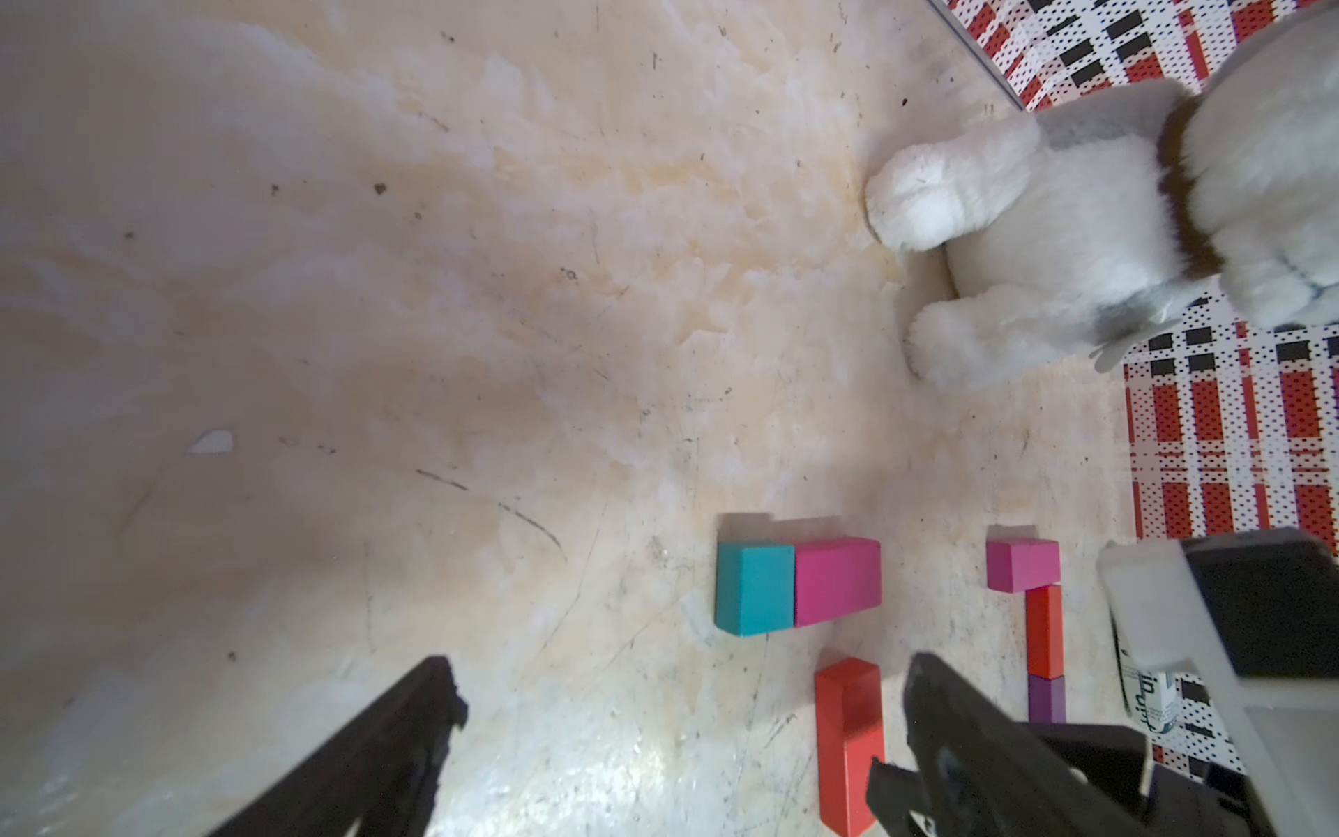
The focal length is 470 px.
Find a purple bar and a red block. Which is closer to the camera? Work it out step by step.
Purple bar: at (1043, 690), depth ≈ 33.1 cm
Red block: at (848, 702), depth ≈ 20.5 cm
Comparison: 20.5 < 33.1
Closer to the camera: red block
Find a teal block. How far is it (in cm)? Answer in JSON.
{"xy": [755, 565], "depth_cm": 17.6}
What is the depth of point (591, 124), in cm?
16.6
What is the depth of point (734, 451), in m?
0.193
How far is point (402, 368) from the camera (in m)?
0.127
